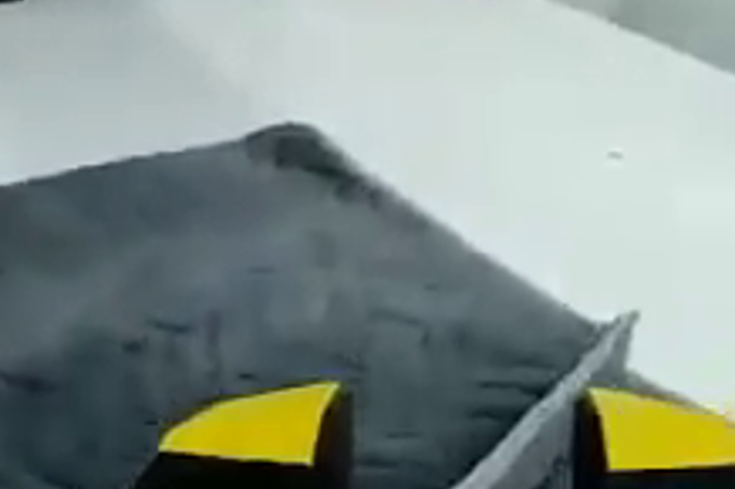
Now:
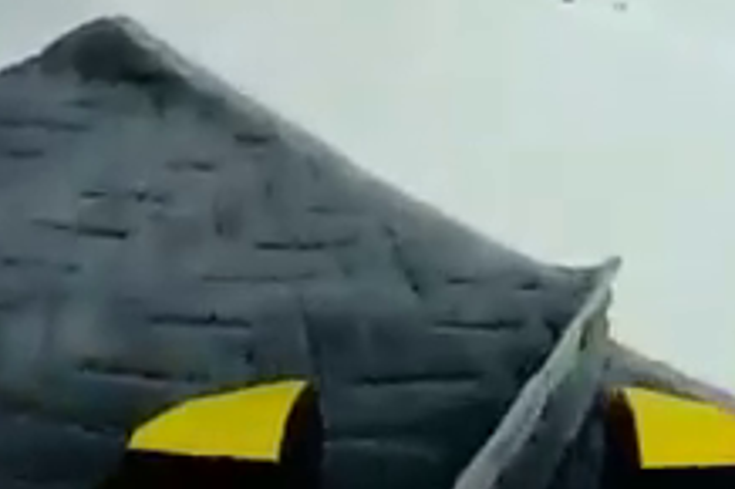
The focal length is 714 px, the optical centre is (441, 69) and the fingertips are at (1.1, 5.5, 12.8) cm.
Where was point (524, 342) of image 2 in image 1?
[549, 374]
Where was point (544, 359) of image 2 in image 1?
[564, 376]
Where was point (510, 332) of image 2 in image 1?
[541, 368]
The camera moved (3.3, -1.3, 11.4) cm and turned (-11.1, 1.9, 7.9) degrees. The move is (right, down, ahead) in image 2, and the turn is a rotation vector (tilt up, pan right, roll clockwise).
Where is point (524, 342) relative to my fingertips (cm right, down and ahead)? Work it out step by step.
Match in image 1: (549, 374)
Lens distortion: too large to triangulate
Depth ≈ 15.7 cm
Right of the camera ≈ 1.9 cm
Down from the camera ≈ 6.4 cm
From the fingertips = (right, down, depth) − fingertips = (1.9, 6.4, 15.7) − (1.1, 5.5, 12.8) = (0.8, 0.9, 2.9) cm
Between the fingers? no
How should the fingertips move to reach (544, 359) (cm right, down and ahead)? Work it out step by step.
Match in image 1: (564, 376)
Lens distortion: too large to triangulate
Depth ≈ 15.3 cm
Right of the camera ≈ 2.4 cm
Down from the camera ≈ 6.7 cm
From the fingertips = (right, down, depth) − fingertips = (2.4, 6.7, 15.3) − (1.1, 5.5, 12.8) = (1.3, 1.2, 2.5) cm
Between the fingers? no
